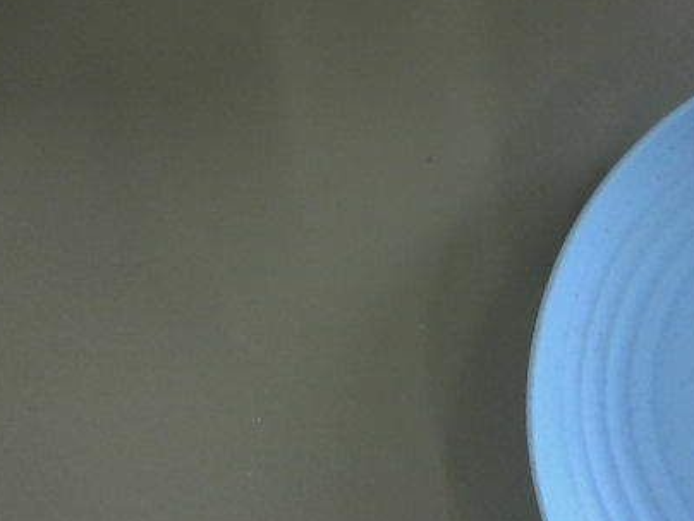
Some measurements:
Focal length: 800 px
please estimate depth for point column 552, row 100
[a] 6.6 in
[b] 10.7 in
=> [b]
How far from the camera would you say point column 504, row 353 is?
[a] 10.8 in
[b] 22.8 in
[c] 2.4 in
[d] 5.1 in
=> [a]
What's the distance to point column 650, row 117 from the camera position?
[a] 21.9 in
[b] 10.6 in
=> [b]
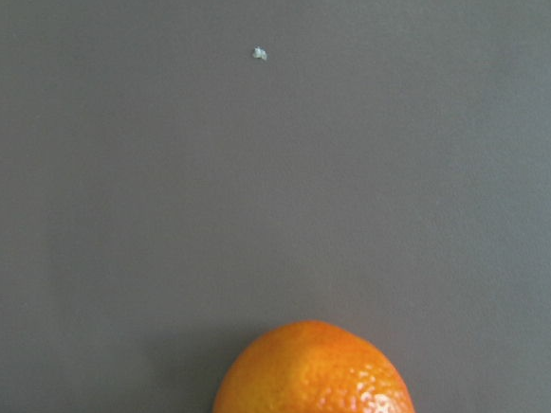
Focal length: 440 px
please estimate depth for point column 340, row 62
[a] 1.6 in
[b] 4.7 in
[c] 2.7 in
[d] 8.0 in
=> [d]
How far from the camera would you say point column 199, row 333 is?
[a] 16.2 in
[b] 7.8 in
=> [b]
What's the distance to point column 454, row 172 from the camera position?
[a] 7.8 in
[b] 15.3 in
[c] 30.3 in
=> [a]
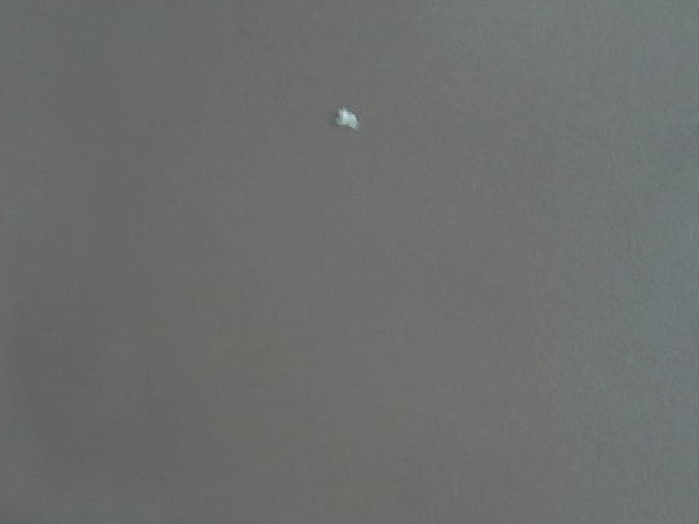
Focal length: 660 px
please estimate depth for point column 538, row 356
[a] 13.3 in
[b] 7.0 in
[c] 25.4 in
=> [b]
How far from the camera would you say point column 461, row 339 is?
[a] 7.0 in
[b] 14.6 in
=> [a]
What's the distance to point column 36, row 206 from the camera position?
[a] 15.6 in
[b] 10.5 in
[c] 23.0 in
[d] 7.1 in
=> [d]
